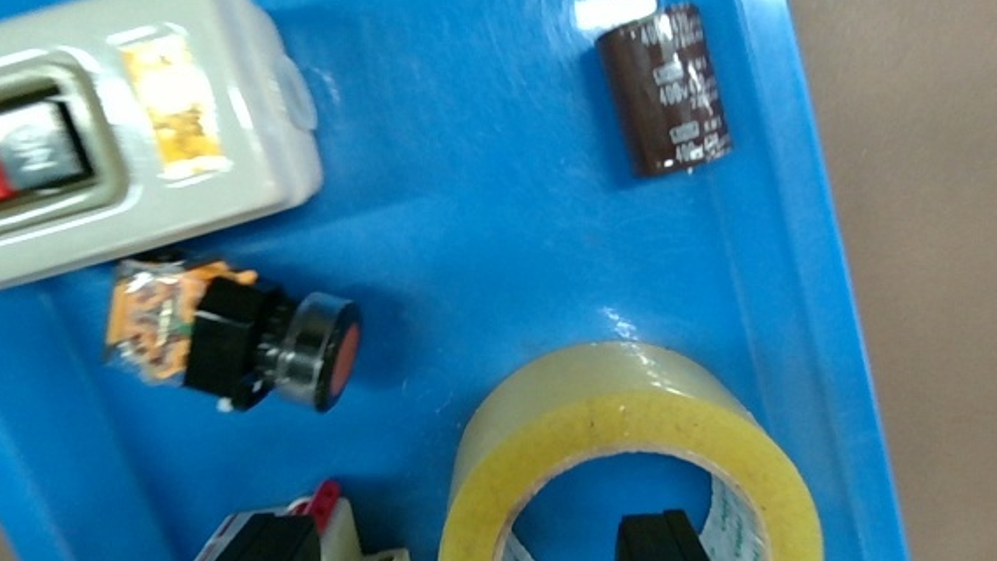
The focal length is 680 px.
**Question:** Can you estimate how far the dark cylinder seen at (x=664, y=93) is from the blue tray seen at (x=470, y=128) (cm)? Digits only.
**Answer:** 6.0

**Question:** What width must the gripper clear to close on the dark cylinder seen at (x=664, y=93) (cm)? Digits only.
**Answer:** 2.7

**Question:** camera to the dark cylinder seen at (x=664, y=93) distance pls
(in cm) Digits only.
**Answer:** 18.3

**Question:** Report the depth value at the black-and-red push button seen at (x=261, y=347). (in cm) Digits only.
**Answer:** 19.4

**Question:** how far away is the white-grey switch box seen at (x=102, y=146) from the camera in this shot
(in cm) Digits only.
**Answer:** 15.7

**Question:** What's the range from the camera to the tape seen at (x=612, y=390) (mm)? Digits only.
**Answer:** 188

